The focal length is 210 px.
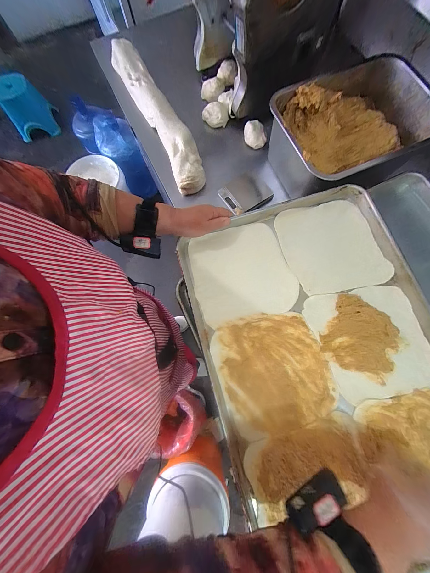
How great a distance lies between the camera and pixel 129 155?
1.124 metres

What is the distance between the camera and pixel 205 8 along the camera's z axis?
60.2 centimetres

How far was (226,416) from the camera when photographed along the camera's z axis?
35.9 centimetres

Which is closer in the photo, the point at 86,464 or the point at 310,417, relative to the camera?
the point at 86,464

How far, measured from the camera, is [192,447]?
95.9 centimetres

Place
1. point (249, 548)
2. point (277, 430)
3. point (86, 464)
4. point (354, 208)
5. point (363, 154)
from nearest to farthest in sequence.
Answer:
point (86, 464) < point (249, 548) < point (277, 430) < point (354, 208) < point (363, 154)

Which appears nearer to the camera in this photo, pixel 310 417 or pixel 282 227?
pixel 310 417

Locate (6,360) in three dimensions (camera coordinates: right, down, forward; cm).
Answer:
(-14.4, 5.1, 14.3)

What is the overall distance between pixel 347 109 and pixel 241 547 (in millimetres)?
886

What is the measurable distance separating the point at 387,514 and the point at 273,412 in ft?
0.524

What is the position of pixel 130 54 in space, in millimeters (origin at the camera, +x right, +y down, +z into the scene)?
(-252, -693, 616)

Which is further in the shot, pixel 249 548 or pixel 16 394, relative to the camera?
pixel 249 548

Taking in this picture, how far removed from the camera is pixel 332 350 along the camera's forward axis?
14.68 inches

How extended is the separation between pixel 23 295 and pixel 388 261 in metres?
0.554

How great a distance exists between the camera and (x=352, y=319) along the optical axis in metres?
0.377

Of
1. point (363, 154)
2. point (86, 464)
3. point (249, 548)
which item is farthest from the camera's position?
point (363, 154)

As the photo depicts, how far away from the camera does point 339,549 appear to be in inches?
8.36

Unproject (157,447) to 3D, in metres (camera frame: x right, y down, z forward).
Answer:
(-0.264, 0.745, 0.955)

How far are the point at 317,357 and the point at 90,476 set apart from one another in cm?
35.2

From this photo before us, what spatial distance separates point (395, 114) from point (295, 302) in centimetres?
61.5

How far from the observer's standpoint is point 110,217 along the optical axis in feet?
1.133

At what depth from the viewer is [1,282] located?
0.163 metres

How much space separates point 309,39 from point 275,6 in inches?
7.08
